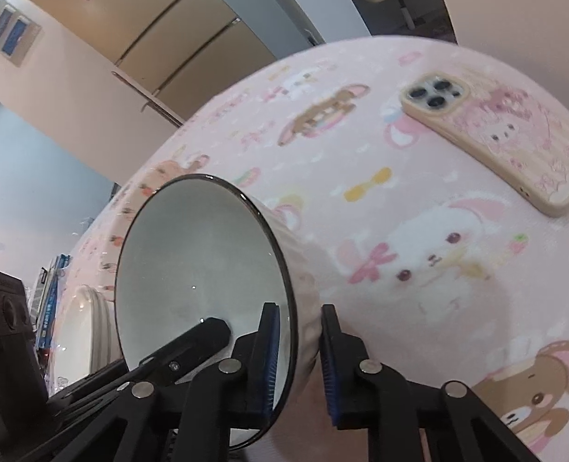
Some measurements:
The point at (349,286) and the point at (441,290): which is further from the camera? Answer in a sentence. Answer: It would be the point at (349,286).
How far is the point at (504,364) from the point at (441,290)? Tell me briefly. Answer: Somewhere around 0.051 meters.
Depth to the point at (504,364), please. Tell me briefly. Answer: 0.088 meters, roughly.
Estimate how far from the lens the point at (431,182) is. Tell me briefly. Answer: Approximately 0.153 meters.
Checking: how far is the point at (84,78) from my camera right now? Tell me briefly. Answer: Close to 1.251 meters.
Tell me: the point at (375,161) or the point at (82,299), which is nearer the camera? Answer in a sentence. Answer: It's the point at (375,161).
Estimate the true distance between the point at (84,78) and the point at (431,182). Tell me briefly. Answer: Best guess: 1.956 meters.
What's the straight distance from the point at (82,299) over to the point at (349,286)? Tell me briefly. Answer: 0.359 meters or so.
